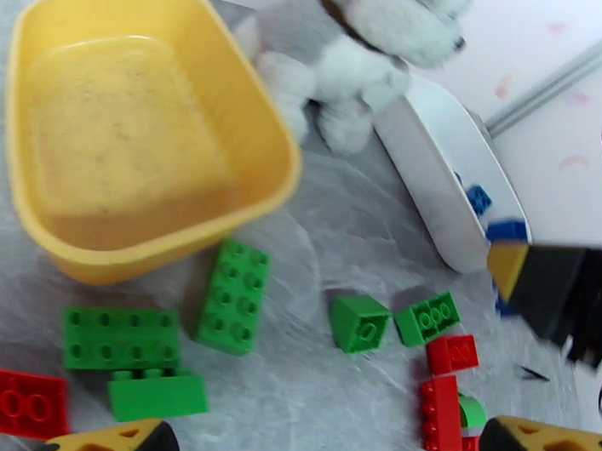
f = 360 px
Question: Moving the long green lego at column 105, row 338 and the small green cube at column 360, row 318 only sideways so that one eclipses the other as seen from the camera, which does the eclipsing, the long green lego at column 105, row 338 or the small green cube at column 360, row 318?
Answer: the long green lego

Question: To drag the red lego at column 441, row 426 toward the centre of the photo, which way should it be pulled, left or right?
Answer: left

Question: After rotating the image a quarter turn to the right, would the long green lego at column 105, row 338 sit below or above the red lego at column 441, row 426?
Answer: above

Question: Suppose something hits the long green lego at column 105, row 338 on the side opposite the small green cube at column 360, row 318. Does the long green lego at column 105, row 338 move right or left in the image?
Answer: right

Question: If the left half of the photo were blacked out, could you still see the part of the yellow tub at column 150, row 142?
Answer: no

